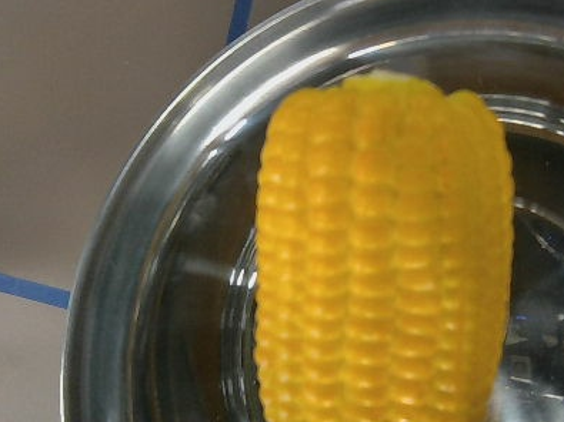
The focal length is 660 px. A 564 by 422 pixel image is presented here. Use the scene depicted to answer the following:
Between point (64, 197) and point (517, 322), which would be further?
point (64, 197)

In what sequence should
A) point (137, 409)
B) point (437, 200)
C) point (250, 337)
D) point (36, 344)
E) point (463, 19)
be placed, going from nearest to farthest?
point (437, 200)
point (463, 19)
point (137, 409)
point (250, 337)
point (36, 344)

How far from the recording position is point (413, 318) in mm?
116

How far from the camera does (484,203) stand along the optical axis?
0.119 m

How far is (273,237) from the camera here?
0.124 meters

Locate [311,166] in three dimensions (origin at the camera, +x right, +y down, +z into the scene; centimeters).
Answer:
(0.5, -0.8, 11.9)

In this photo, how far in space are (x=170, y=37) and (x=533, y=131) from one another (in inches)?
8.48

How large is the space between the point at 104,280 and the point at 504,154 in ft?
0.475

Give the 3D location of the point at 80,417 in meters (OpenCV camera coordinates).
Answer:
(-0.065, 0.067, 0.219)

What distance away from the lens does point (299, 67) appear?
211mm

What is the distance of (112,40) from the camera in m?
0.386

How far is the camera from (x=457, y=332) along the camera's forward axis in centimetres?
11.7

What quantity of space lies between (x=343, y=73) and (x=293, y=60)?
0.017 meters

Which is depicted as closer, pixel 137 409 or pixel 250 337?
pixel 137 409

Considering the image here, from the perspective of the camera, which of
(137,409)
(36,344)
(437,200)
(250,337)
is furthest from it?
(36,344)

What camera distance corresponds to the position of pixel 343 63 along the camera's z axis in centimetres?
21.1

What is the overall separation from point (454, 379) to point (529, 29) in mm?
122

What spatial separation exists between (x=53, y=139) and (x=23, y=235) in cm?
5.9

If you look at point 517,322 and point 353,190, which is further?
point 517,322

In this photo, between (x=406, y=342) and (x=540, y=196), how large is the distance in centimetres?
16.9

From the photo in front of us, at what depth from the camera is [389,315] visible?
0.116 metres

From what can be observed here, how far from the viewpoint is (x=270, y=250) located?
0.410 feet

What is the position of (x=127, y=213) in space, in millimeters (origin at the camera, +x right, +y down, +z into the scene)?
(-51, 1, 223)
